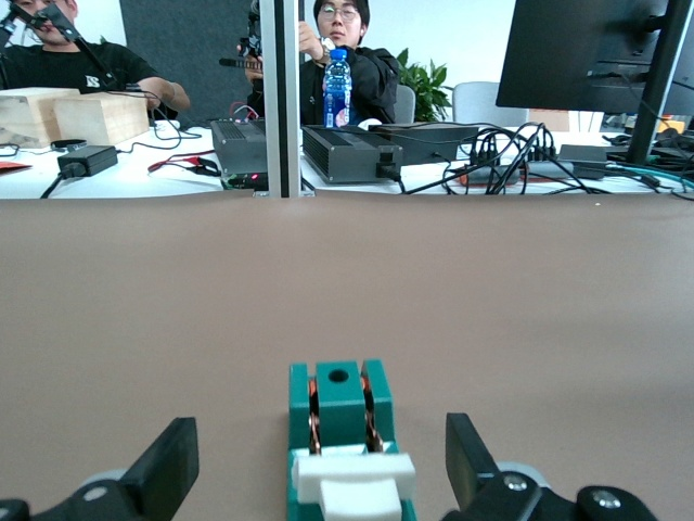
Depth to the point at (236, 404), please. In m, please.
0.22m.

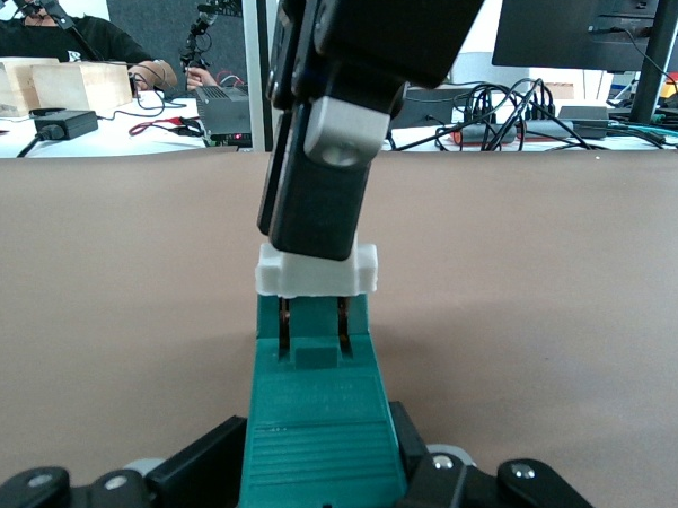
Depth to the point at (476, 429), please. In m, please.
0.16m.

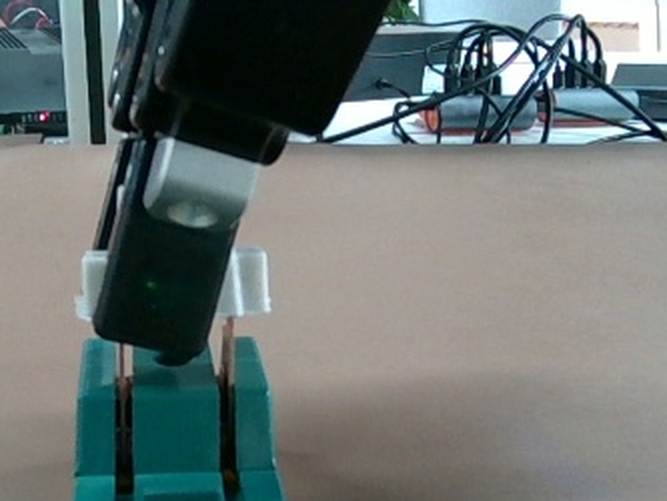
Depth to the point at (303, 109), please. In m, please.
0.12m.

